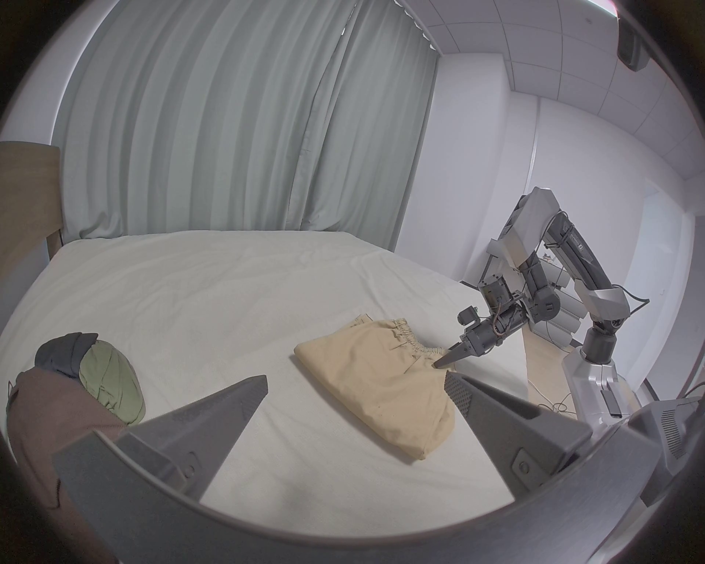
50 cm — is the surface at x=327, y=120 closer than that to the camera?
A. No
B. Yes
A
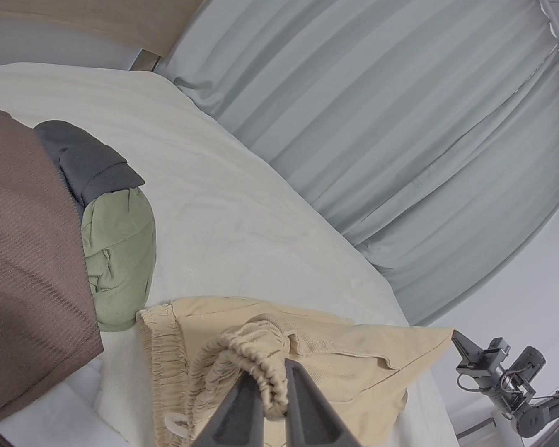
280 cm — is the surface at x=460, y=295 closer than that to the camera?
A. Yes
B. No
A
